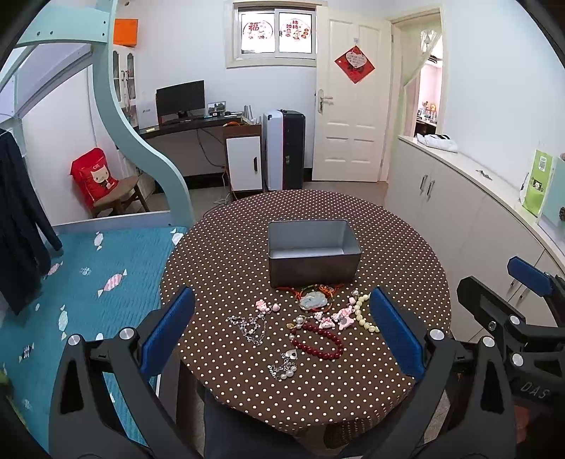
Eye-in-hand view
Need the closer of the point at (275,403) and the point at (110,123) to the camera. Tell me briefly. That's the point at (275,403).
Of the point at (167,176) and the round desk @ (226,261), which has the smaller depth? Tell me briefly. Not visible? Then just say "absent". The round desk @ (226,261), I think.
